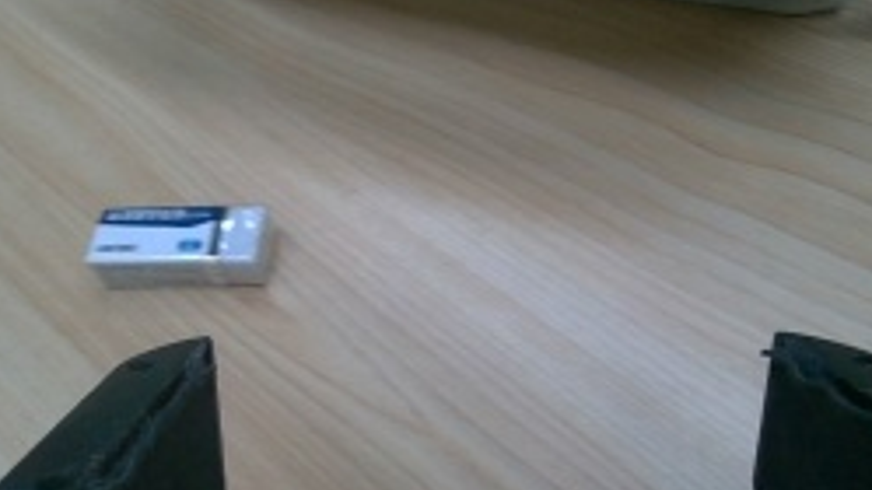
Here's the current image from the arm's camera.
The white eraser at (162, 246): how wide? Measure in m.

0.019 m

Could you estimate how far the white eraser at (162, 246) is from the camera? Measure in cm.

18.4 cm

